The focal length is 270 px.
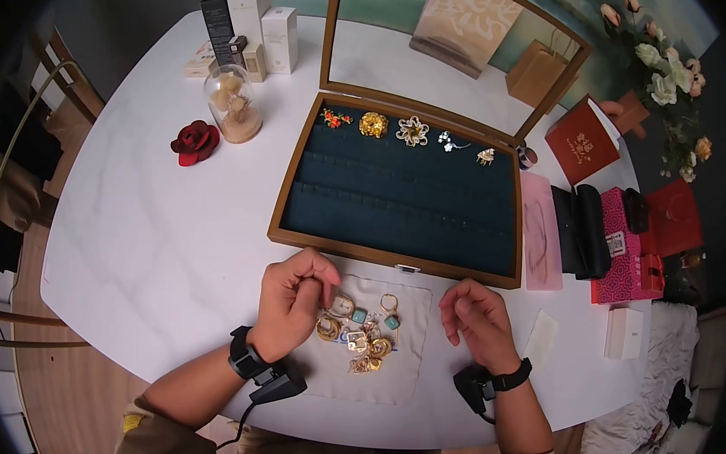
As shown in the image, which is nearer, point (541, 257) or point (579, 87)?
point (541, 257)

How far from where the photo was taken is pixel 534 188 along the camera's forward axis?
404 millimetres

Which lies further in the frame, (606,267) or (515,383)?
(606,267)

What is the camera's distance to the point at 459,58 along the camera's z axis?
0.48 m

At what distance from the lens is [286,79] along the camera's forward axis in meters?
0.43

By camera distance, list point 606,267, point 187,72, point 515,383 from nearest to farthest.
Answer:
point 515,383 < point 606,267 < point 187,72

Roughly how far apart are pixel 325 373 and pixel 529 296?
33.5 centimetres

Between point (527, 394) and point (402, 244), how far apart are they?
0.882ft

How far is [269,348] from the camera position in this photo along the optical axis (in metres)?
0.24

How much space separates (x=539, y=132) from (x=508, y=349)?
491 mm

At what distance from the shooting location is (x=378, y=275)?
34.2 cm

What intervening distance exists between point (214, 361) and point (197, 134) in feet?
1.06

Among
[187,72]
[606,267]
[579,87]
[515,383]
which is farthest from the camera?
[579,87]

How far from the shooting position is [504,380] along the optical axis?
26.3cm

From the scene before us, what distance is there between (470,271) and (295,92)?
0.41m

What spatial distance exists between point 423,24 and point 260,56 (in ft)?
1.10

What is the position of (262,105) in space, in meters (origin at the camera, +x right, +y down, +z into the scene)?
(-0.174, -0.212, 0.407)

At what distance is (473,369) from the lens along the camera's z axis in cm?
28.7

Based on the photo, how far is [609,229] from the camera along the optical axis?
0.35 meters

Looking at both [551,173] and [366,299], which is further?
[551,173]

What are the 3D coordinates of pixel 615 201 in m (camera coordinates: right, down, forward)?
(0.481, -0.064, 0.337)

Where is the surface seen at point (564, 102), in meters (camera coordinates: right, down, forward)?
(0.559, -0.369, 0.535)

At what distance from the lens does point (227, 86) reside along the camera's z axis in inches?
11.26
